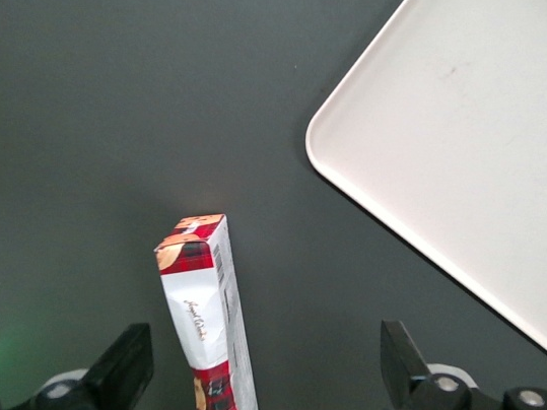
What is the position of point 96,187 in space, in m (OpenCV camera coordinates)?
(-0.156, -0.016, 0.355)

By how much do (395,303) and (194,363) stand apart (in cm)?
18.7

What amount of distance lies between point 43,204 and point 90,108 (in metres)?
0.099

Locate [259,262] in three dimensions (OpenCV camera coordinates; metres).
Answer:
(-0.012, 0.052, 0.362)

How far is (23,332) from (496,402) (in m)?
0.423

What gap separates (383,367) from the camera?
144 millimetres

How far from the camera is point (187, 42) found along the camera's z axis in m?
0.322

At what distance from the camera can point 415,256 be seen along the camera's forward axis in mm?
352

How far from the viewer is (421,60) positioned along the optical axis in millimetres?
314

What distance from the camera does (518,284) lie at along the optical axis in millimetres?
349

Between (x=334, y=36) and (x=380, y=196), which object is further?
(x=380, y=196)

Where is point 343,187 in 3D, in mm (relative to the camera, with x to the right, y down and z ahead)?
(61, -15, 336)

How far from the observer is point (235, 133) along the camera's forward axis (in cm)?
33.7

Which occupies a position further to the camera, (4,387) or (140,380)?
(4,387)

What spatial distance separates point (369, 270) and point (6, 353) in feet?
1.184

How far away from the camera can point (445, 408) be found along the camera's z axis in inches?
3.61

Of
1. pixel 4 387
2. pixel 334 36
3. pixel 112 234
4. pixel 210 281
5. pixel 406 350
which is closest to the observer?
pixel 406 350

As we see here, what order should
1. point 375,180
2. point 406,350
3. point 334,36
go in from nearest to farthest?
point 406,350
point 334,36
point 375,180

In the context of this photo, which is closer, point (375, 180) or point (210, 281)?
point (210, 281)

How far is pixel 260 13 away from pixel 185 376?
340 mm

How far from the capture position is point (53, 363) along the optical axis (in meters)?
0.398

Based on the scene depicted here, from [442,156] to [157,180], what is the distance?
0.814 ft

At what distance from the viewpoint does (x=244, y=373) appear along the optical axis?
0.348 metres
